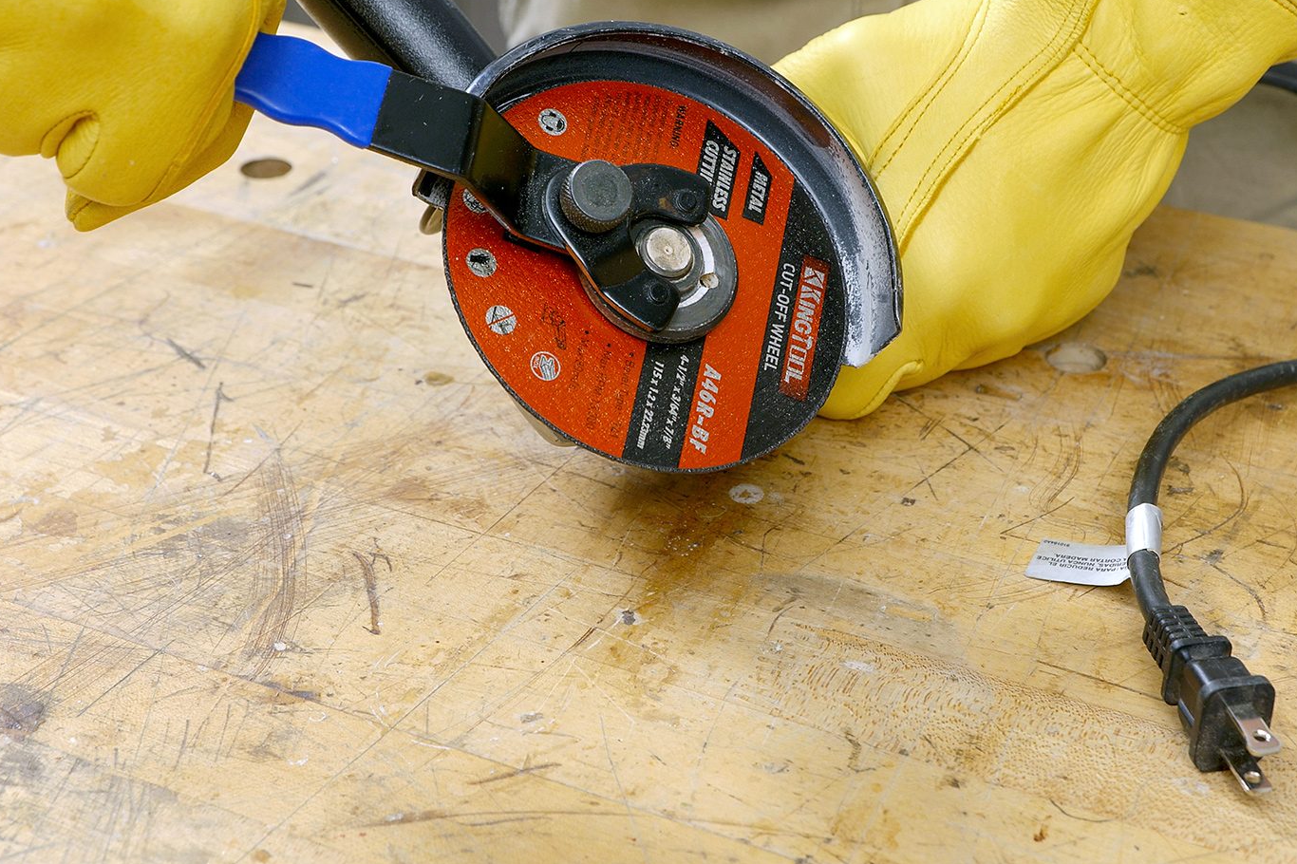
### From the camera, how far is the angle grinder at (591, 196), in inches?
about 19.8 in

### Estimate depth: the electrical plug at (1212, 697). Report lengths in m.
about 0.456 m

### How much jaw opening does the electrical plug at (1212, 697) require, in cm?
about 2.2 cm

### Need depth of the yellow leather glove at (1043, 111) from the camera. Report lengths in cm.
about 57.1 cm

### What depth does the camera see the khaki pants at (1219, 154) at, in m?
about 0.762 m

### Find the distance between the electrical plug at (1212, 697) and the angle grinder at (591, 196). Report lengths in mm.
about 193 mm

